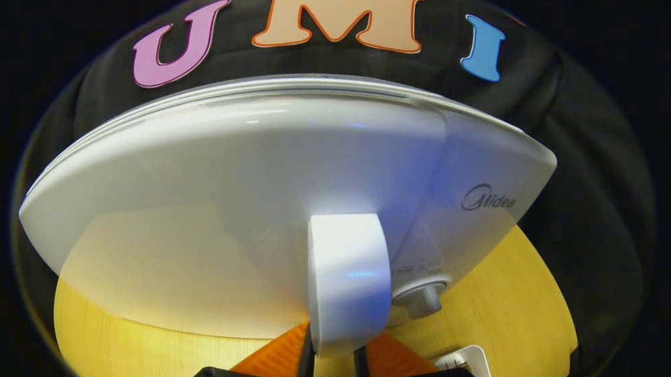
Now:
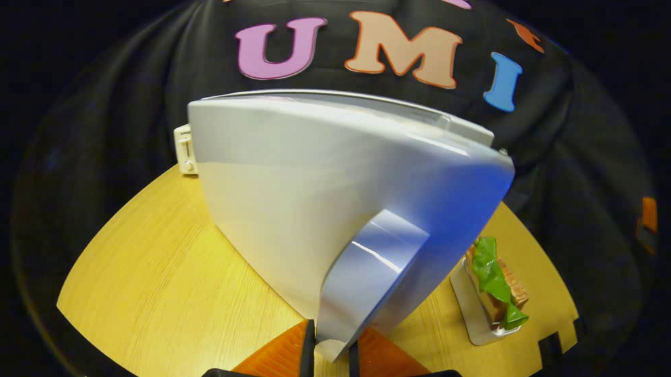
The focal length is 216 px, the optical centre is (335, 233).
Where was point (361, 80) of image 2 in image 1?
[280, 57]
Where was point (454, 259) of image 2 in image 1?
moved
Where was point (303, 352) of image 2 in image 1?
on the gripper
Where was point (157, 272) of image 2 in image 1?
[100, 372]
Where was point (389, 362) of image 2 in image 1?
on the gripper
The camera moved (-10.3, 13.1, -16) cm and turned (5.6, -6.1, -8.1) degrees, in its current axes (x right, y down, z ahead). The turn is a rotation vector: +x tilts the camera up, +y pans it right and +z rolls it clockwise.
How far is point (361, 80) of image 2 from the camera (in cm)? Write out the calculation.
Match in image 1: (280, 57)
Lens distortion: too large to triangulate
Depth ≈ 49.6 cm
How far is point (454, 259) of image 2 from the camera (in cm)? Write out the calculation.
Match in image 1: it moved, so can't triangulate
Depth ≈ 8.3 cm
